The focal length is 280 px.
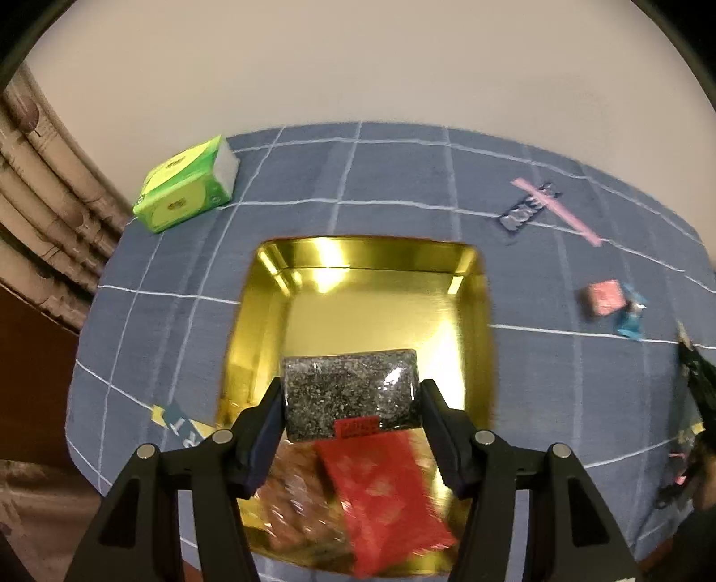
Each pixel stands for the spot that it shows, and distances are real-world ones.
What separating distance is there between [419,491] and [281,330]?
0.17 m

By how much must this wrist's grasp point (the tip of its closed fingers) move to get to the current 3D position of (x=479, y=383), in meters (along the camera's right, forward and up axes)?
(0.090, 0.045, -0.018)

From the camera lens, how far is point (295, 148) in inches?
13.18

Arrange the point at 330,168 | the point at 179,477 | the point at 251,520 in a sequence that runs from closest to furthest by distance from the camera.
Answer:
the point at 179,477 < the point at 251,520 < the point at 330,168

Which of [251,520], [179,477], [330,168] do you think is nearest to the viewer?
[179,477]

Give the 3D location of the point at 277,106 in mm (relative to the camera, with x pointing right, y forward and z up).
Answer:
(-118, 334, 317)

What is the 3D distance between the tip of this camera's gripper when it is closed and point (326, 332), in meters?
0.10

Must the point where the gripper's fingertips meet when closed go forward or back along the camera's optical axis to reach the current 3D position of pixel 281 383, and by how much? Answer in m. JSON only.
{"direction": "back", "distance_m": 0.023}

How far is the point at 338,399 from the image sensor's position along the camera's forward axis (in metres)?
0.11

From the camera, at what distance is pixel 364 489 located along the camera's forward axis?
13.2 centimetres

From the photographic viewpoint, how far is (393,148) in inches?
12.31

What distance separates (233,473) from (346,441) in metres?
0.10

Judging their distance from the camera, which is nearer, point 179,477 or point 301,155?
point 179,477

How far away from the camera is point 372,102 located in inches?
12.40

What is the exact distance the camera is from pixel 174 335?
0.795 ft

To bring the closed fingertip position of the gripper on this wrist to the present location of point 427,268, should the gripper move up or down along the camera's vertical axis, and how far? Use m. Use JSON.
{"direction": "up", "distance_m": 0.070}

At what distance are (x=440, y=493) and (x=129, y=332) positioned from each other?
1.203 ft

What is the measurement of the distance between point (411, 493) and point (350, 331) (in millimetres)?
134

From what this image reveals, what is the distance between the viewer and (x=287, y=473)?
13.6 cm

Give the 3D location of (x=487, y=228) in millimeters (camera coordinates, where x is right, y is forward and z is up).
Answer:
(138, 250, 83)

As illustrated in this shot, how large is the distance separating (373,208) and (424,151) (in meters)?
0.13

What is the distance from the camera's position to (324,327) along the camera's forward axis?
0.23 metres

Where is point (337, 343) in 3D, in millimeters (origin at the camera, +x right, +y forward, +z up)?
(-13, 222, -28)

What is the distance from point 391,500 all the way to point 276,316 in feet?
0.57

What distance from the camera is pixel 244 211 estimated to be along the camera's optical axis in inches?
11.62

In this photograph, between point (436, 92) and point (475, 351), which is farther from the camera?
point (436, 92)

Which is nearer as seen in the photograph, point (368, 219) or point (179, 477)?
point (179, 477)
